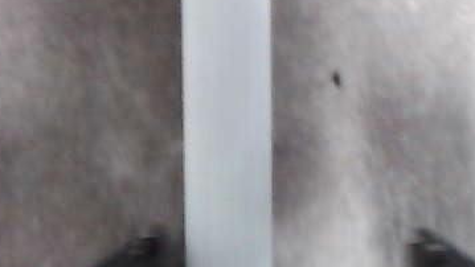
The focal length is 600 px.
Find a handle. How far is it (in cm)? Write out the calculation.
Location: (225, 131)
Opposite edges: (183, 130), (272, 129)
Span in the image = √((272 - 183)² + (130 - 129)²) = 89 px
Actual span ≈ 1.9 cm
Depth = focal length · actual span / span in the image = 600 · 1.9 / 89 = 12.8 cm
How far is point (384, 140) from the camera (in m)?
0.154
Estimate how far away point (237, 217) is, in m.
0.123
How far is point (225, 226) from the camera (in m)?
0.122
